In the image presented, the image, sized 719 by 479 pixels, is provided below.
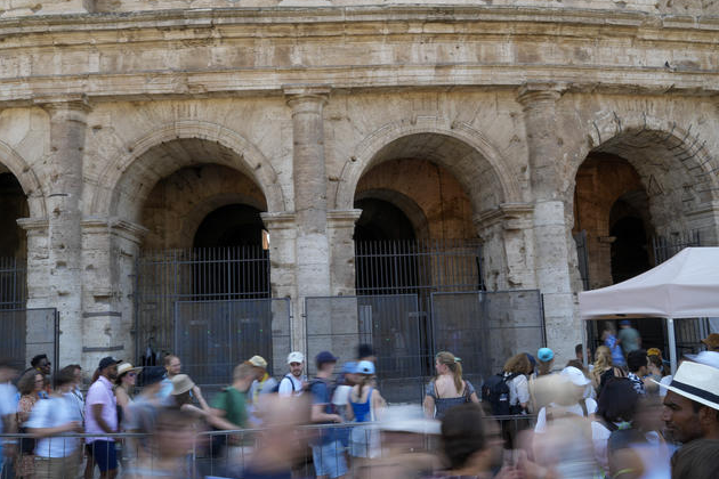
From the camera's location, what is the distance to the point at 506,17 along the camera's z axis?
1036 cm

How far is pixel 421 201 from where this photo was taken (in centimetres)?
1394

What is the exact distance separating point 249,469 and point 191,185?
1183 centimetres

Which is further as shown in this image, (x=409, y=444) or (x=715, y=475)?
(x=409, y=444)

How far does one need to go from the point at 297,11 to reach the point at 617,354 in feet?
24.3

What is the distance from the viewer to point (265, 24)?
10.2m

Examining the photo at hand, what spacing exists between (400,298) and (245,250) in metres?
7.03

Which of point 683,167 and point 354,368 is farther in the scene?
point 683,167

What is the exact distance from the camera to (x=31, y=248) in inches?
407

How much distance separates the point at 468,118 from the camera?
428 inches

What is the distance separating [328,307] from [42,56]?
6389 mm

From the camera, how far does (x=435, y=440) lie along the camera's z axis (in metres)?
2.89

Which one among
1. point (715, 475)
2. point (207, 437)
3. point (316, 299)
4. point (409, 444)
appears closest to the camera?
point (715, 475)

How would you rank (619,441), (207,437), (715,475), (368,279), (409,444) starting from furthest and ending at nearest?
(368,279) > (207,437) > (619,441) > (409,444) > (715,475)

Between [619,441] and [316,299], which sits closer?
[619,441]

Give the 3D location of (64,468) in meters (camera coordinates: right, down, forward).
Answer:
(-2.24, 1.74, 4.73)

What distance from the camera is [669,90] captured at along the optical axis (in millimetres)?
11185

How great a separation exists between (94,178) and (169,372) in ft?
17.2

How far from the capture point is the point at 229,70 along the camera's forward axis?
1029cm

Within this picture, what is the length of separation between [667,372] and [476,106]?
5.32 meters

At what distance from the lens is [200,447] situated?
5.06m

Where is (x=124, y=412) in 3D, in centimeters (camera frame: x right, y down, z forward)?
(-212, 157, 565)

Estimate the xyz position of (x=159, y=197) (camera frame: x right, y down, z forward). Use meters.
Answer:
(-4.33, -0.90, 13.41)
